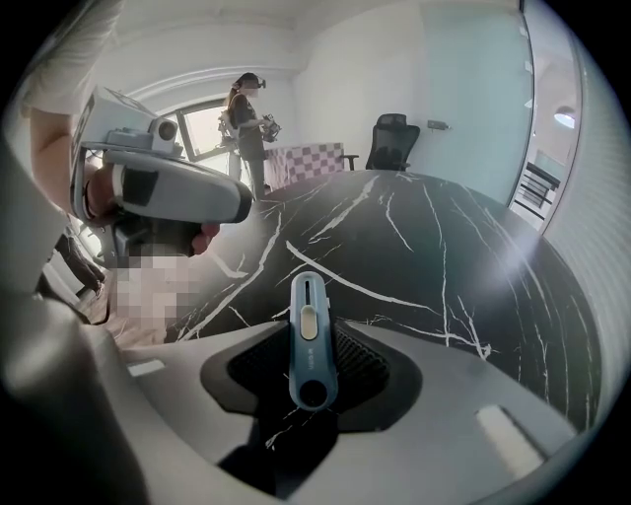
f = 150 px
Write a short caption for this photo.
Gripper camera view over a marbled tabletop
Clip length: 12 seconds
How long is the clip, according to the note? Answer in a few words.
12 seconds
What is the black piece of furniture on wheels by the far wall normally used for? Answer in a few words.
Sitting at a desk
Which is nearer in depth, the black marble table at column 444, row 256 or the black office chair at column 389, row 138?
the black marble table
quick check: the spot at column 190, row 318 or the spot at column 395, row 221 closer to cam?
the spot at column 190, row 318
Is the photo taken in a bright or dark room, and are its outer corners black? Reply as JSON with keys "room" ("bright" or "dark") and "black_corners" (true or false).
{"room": "bright", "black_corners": true}
